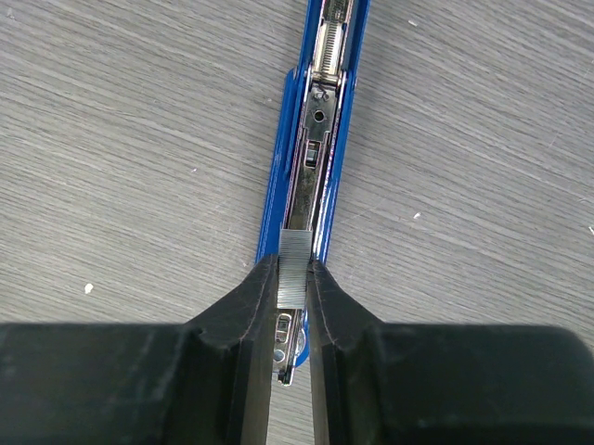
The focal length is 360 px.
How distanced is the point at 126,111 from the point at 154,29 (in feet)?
0.129

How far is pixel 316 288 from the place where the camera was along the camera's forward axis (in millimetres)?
107

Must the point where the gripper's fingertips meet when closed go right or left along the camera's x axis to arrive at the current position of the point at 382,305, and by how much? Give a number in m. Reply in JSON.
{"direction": "right", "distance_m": 0.048}

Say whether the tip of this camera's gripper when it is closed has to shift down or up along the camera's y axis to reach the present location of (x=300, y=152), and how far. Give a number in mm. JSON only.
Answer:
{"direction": "up", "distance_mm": 46}

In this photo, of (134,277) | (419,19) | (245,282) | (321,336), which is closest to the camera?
(321,336)

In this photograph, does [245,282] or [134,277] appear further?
[134,277]

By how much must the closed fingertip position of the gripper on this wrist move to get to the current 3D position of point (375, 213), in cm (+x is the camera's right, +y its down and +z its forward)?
(4.2, -2.2, 3.4)

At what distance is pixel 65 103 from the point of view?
0.552 ft

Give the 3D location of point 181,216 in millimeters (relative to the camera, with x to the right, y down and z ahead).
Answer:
(-58, -3, 181)

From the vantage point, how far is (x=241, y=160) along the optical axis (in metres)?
0.176

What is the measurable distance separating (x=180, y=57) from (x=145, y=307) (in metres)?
0.126

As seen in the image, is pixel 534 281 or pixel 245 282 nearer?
pixel 245 282

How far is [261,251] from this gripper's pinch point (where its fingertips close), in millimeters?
33

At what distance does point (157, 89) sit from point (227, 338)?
5.52 inches

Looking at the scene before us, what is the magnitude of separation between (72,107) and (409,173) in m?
0.164

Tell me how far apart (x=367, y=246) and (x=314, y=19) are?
0.348 feet

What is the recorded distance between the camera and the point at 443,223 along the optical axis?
0.185 metres

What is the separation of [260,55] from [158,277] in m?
0.120

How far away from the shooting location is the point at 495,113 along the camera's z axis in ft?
0.574

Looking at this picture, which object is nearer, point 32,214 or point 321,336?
point 321,336

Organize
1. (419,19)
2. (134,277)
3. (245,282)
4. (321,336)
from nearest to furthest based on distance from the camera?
(321,336) → (245,282) → (419,19) → (134,277)

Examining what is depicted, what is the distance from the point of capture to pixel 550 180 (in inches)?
7.18

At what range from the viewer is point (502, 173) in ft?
0.594

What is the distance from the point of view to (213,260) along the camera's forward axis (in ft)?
0.609

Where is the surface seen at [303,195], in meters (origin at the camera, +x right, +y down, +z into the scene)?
(0.002, -0.011, 0.151)

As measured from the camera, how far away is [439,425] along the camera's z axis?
2.9cm

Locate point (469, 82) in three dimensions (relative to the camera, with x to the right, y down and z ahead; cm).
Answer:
(8.1, -6.6, 17.2)
